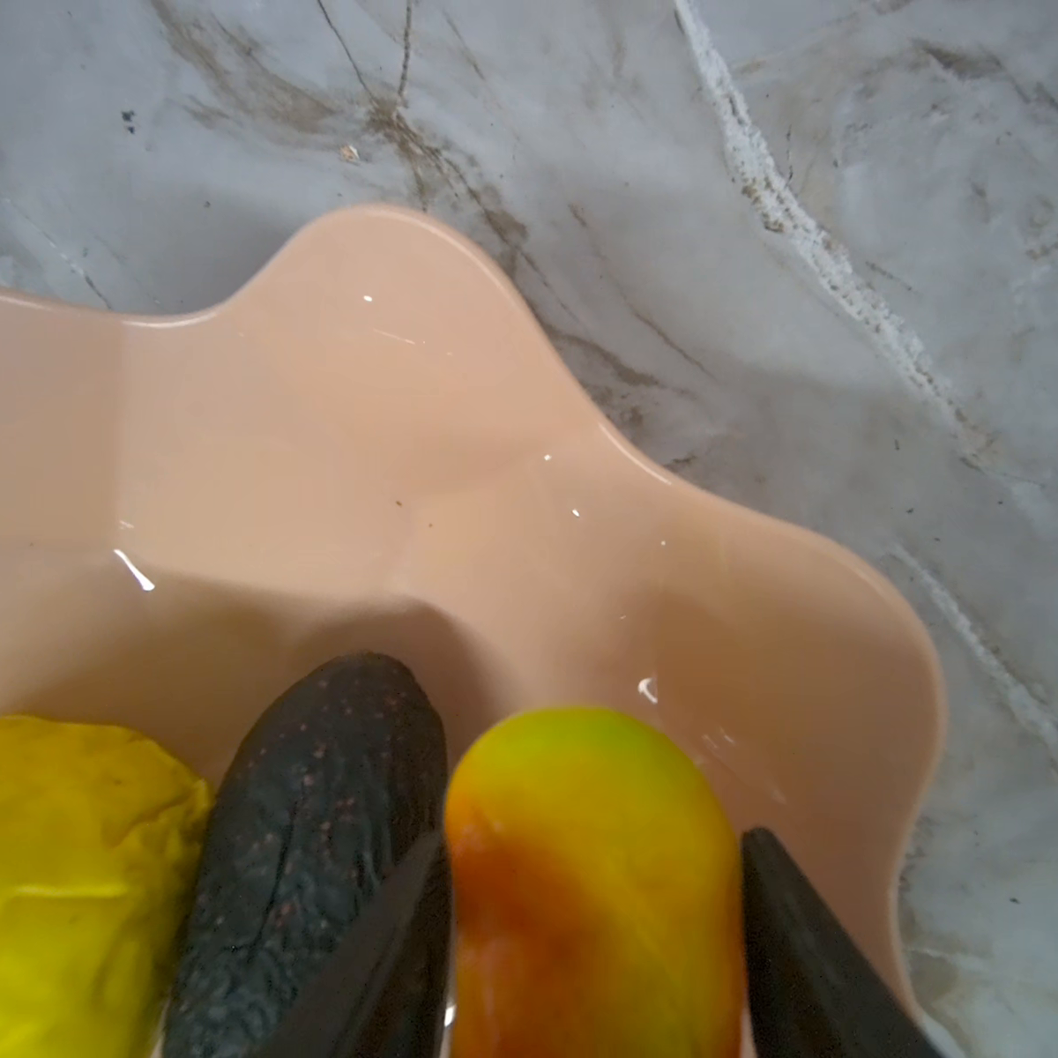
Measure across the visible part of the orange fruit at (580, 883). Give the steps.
Physical span ~ 4.0 cm
Edge pixels: (454, 887), (741, 880)
Apparent span = sqrt((741 - 454)**2 + (887 - 880)**2) = 287 px
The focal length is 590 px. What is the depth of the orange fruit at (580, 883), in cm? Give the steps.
Depth = focal length * physical span / apparent span = 590 * 4.0 / 287 = 8.2 cm
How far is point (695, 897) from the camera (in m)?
0.08
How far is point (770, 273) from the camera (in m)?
0.17
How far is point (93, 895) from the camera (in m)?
0.09
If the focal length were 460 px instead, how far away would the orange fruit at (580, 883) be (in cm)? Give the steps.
Depth = focal length * physical span / apparent span = 460 * 4.0 / 287 = 6.4 cm
